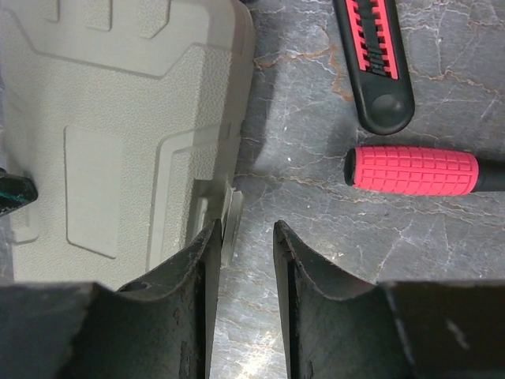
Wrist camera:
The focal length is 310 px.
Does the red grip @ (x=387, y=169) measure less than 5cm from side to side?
yes
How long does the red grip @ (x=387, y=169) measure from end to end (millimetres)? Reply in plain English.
From one end to the other, the red grip @ (x=387, y=169) is roughly 52mm.
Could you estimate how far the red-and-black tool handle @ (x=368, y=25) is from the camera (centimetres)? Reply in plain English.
From the viewpoint of this photo, the red-and-black tool handle @ (x=368, y=25) is 13.4cm away.
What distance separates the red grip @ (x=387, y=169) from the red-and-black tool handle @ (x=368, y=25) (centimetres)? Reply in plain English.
As the crow flies, the red grip @ (x=387, y=169) to the red-and-black tool handle @ (x=368, y=25) is 6.3cm.
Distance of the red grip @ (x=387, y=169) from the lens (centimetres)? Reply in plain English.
From the lens, the red grip @ (x=387, y=169) is about 13.9cm away.
